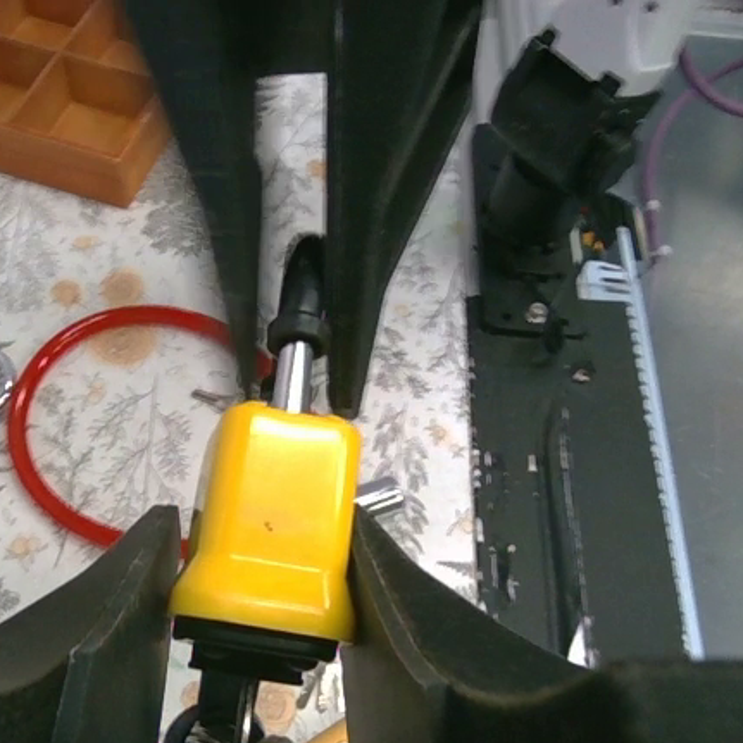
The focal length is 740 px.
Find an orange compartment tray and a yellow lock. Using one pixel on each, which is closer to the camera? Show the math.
Orange compartment tray: pixel (28, 102), depth ≈ 53.9 cm
Yellow lock: pixel (261, 581), depth ≈ 10.4 cm
Comparison: 10.4 < 53.9
Closer: yellow lock
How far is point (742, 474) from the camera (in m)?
0.473
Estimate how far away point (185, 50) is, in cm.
11.3
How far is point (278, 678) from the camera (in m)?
0.109
